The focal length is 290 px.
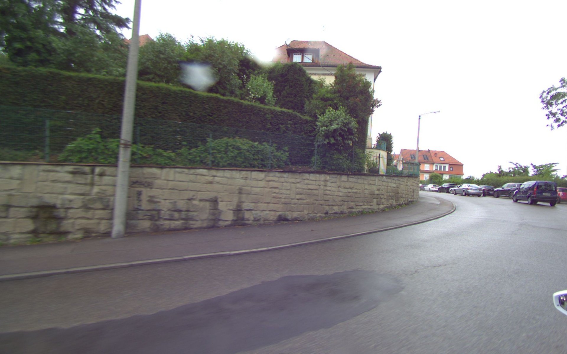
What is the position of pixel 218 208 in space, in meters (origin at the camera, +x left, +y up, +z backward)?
(2.08, -0.87, -9.07)

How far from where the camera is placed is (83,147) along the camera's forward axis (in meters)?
7.68

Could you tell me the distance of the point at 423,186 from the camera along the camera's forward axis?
59135 millimetres

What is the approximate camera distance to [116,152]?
764cm

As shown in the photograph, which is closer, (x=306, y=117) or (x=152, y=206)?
(x=152, y=206)

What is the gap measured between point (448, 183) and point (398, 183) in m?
37.6

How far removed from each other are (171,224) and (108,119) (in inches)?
131

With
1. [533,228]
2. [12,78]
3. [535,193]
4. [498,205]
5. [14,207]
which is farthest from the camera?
[535,193]

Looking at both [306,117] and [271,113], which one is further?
[306,117]

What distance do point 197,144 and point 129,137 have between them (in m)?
1.87

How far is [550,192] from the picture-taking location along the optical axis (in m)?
21.7

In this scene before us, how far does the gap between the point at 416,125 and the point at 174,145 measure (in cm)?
2767

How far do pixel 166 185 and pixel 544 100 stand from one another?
37.0 metres

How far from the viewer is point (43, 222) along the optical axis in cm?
695

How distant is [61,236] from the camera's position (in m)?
7.13

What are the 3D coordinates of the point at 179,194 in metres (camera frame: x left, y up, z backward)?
(3.09, -0.43, -8.46)

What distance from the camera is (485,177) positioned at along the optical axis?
143 ft

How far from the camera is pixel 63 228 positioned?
7.11m

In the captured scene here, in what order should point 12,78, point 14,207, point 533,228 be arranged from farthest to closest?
point 533,228 > point 12,78 > point 14,207

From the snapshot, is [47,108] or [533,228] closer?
[47,108]

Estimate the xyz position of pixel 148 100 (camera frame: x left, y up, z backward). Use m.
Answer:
(4.02, 2.24, -8.55)

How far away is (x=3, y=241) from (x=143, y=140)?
3840mm

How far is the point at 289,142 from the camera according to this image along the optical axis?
1154 cm
